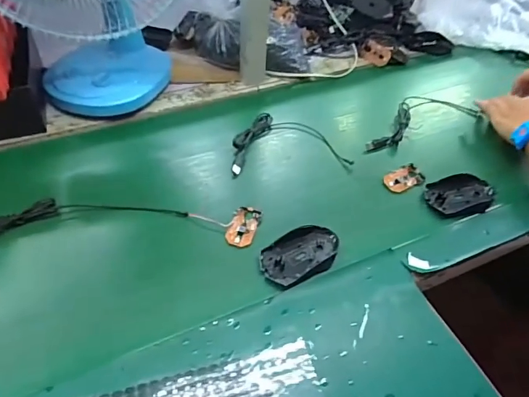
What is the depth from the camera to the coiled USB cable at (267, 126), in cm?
70.9
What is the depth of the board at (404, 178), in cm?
67.1
